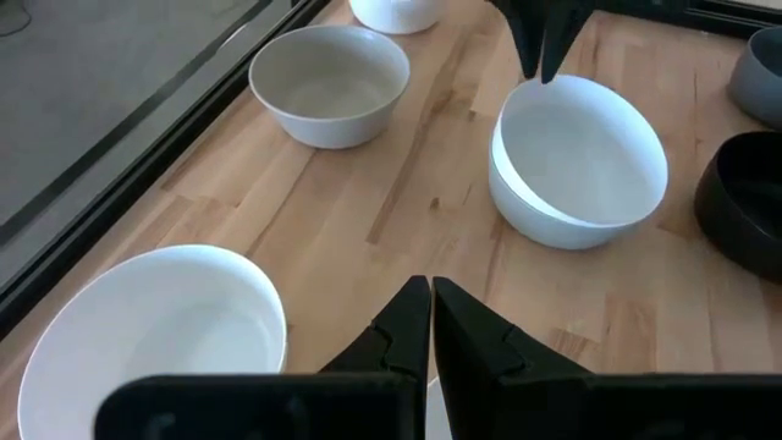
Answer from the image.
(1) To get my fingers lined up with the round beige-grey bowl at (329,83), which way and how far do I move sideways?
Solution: 3.5 inches left
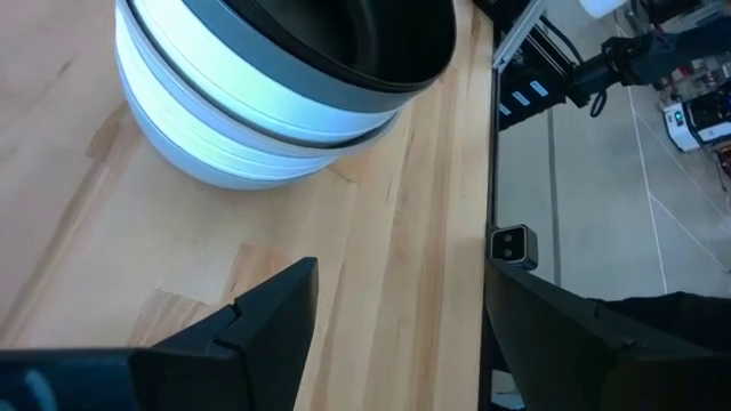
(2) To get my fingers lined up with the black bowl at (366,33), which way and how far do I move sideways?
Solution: 0.5 inches left
